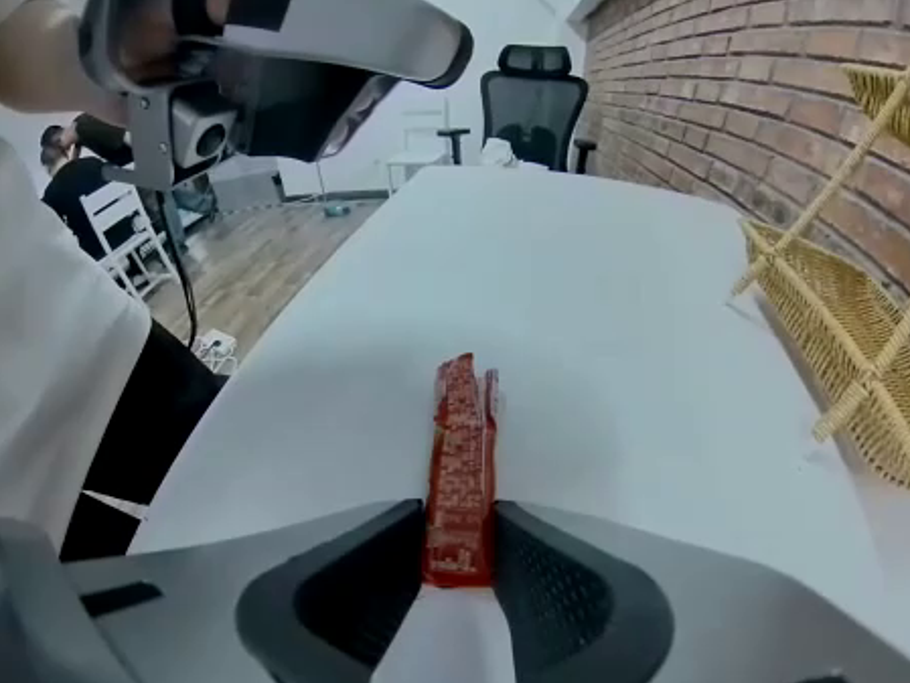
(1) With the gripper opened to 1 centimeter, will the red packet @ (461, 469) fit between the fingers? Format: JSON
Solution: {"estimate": false}
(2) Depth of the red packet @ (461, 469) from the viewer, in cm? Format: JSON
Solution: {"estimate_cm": 11.0}
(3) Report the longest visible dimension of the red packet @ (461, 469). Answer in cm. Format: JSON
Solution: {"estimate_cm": 9.2}
